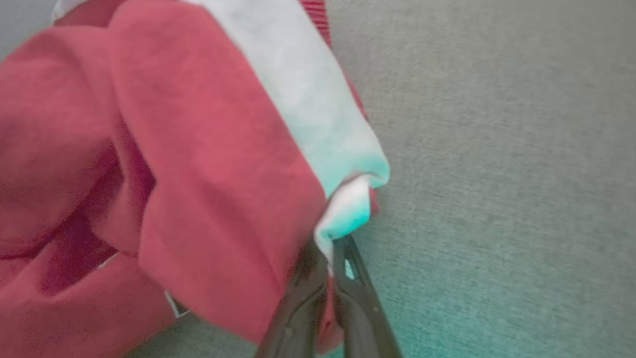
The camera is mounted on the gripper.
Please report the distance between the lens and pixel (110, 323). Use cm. 9.1
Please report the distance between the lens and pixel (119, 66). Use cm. 9.1
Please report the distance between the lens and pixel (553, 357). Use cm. 9.4
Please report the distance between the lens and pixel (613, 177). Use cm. 12.5
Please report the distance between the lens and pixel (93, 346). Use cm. 8.9
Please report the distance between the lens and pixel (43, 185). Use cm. 9.3
